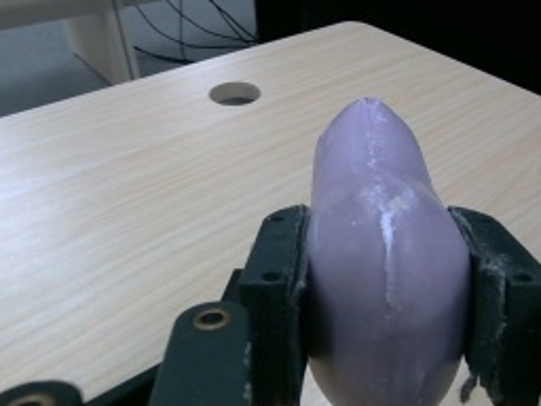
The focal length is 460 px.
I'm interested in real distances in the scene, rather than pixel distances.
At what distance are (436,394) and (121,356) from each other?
0.208 meters

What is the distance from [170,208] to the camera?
0.337 meters

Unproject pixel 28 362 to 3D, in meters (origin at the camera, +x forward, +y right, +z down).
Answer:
(0.248, -0.120, 0.080)

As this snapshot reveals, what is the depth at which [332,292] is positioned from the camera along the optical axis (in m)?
0.074

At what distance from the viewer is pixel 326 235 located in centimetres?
7.7

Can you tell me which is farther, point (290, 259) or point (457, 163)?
point (457, 163)

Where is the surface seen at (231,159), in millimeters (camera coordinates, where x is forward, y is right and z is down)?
(382, -30, -35)

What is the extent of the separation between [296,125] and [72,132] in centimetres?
19.1

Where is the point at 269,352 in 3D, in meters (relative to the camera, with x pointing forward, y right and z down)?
(0.075, 0.000, 0.024)

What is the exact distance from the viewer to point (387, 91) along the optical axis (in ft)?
1.550

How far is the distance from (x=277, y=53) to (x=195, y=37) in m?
1.924

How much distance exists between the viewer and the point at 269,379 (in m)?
0.076

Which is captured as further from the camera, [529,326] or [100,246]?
[100,246]

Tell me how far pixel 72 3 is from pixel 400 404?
1908mm

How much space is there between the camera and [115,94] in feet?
1.561

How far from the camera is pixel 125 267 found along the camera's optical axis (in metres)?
0.296

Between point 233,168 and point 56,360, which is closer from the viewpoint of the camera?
point 56,360

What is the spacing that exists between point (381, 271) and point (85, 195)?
322 millimetres

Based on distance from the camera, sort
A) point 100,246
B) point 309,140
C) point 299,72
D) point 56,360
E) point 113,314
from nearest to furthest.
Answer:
1. point 56,360
2. point 113,314
3. point 100,246
4. point 309,140
5. point 299,72

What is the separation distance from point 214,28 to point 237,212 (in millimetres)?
2170

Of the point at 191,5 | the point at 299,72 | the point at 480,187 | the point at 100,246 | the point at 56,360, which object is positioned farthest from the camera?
the point at 191,5

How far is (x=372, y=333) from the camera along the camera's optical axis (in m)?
0.067

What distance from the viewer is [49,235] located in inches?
12.65
